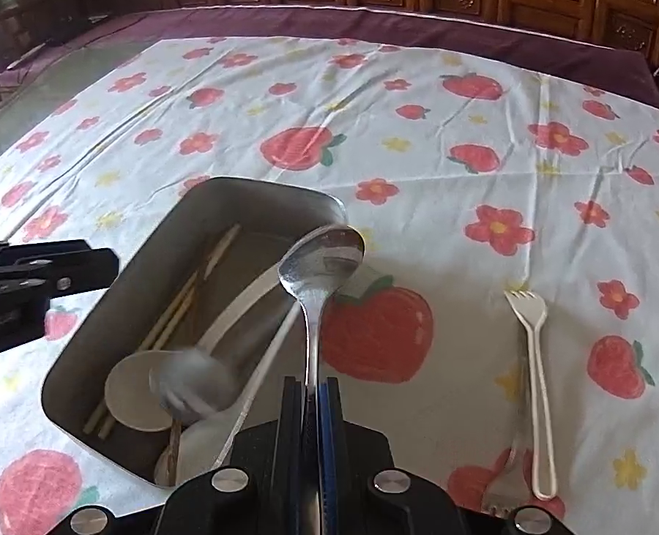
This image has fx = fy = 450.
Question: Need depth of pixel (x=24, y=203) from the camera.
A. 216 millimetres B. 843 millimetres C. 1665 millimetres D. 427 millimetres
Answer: D

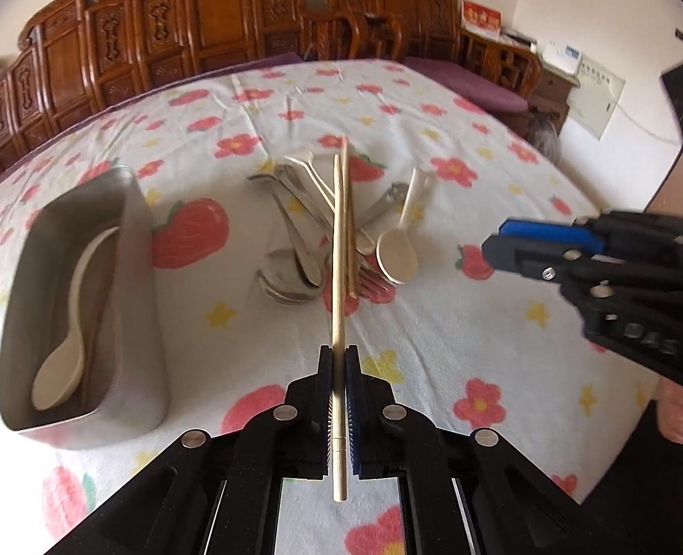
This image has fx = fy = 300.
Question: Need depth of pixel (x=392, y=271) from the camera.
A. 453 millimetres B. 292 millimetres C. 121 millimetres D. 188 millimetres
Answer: D

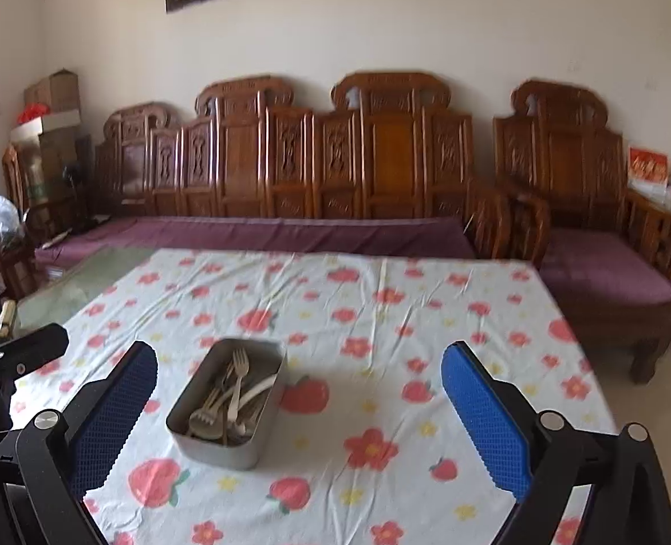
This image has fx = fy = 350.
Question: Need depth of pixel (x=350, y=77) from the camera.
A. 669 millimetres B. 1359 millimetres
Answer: B

